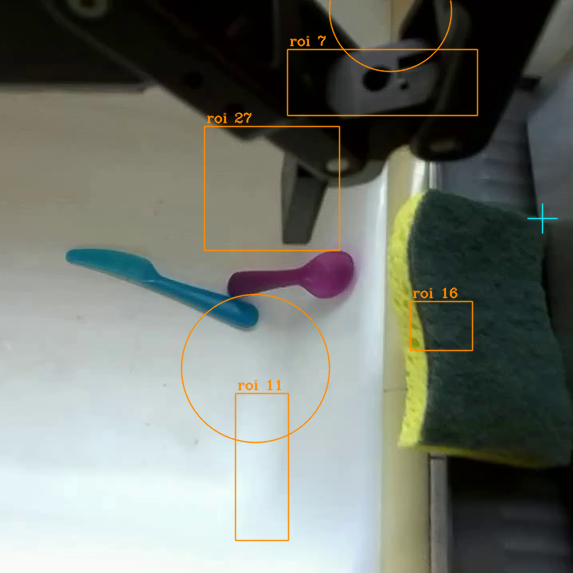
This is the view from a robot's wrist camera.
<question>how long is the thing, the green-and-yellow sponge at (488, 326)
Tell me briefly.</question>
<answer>About 11.4 cm, I think.</answer>
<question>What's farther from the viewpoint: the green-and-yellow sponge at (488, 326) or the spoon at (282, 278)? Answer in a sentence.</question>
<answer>The spoon is farther.</answer>
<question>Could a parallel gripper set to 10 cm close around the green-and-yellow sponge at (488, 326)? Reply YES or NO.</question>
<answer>YES.</answer>
